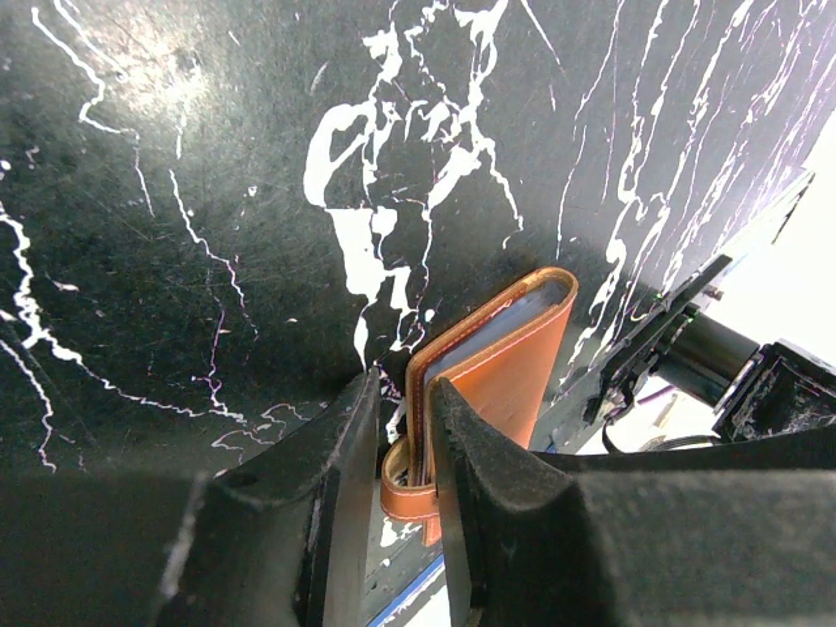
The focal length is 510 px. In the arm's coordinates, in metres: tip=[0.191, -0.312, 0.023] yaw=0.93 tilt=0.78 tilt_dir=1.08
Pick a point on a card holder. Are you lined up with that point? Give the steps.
Card holder: at (510, 352)
Where the gripper would land if lowered straight down: (385, 368)
Offset right in the image ≈ 0.038 m
Offset up in the image ≈ -0.008 m, after correcting for the viewing angle (in raw pixels, the point is above the landing spot)
Image right, in the arm's axes = (cos(yaw), sin(yaw)) = (cos(0.93), sin(0.93)) = (0.598, 0.802)
Image up, in the arm's axes = (-sin(yaw), cos(yaw)) = (-0.802, 0.598)
Move = offset right × image right + offset up × image up = 0.038 × (0.598, 0.802) + (-0.008) × (-0.802, 0.598) = (0.029, 0.026) m
Target = tip + move = (0.191, -0.312) + (0.029, 0.026) = (0.220, -0.286) m
Distance to move = √(0.029² + 0.026²) = 0.039 m
Lined up (within 0.02 m)? 0.039 ≥ 0.02, so no
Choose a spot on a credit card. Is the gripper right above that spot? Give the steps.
Credit card: at (516, 319)
Where the gripper would land if lowered straight down: (385, 368)
Offset right in the image ≈ 0.050 m
Offset up in the image ≈ -0.005 m, after correcting for the viewing angle (in raw pixels, the point is above the landing spot)
Image right, in the arm's axes = (cos(yaw), sin(yaw)) = (cos(0.93), sin(0.93)) = (0.598, 0.802)
Image up, in the arm's axes = (-sin(yaw), cos(yaw)) = (-0.802, 0.598)
Move = offset right × image right + offset up × image up = 0.050 × (0.598, 0.802) + (-0.005) × (-0.802, 0.598) = (0.034, 0.037) m
Target = tip + move = (0.191, -0.312) + (0.034, 0.037) = (0.225, -0.275) m
Distance to move = √(0.034² + 0.037²) = 0.050 m
Lined up (within 0.02 m)? 0.050 ≥ 0.02, so no
